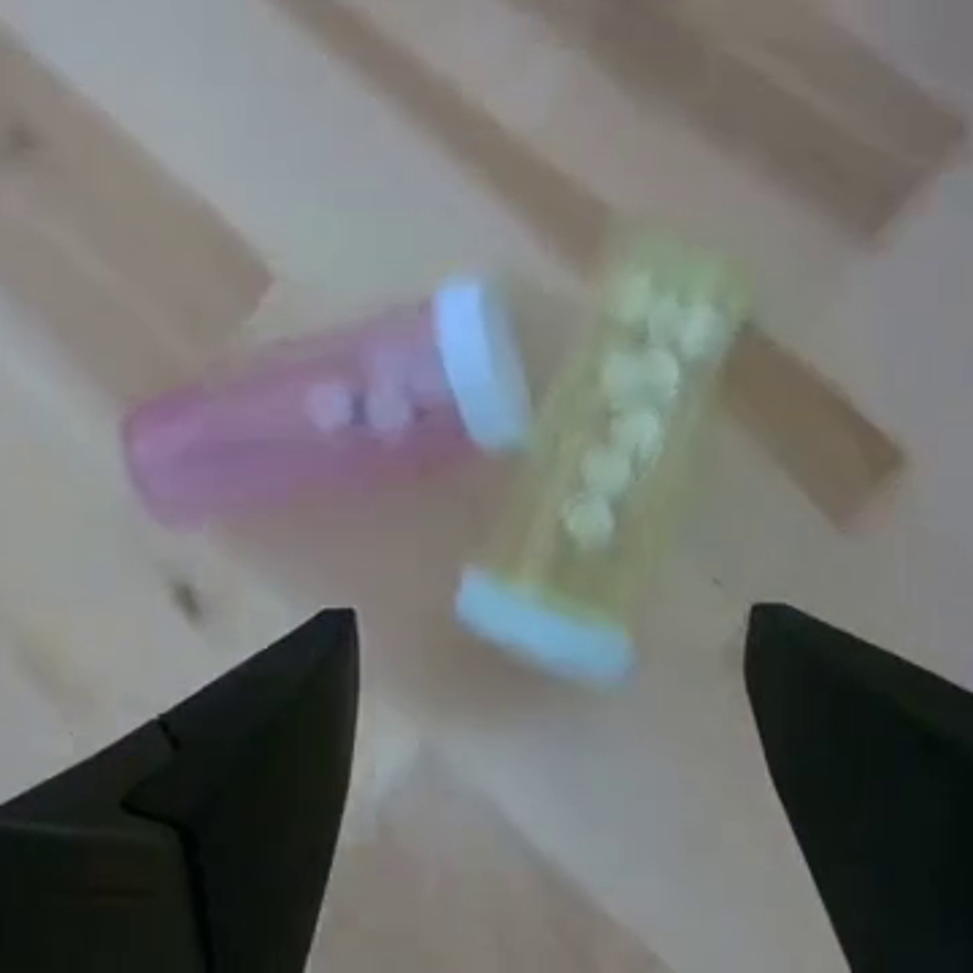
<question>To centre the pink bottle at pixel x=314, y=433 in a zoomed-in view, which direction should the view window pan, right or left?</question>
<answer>left</answer>
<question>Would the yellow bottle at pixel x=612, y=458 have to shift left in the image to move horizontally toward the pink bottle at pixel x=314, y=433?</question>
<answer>yes</answer>
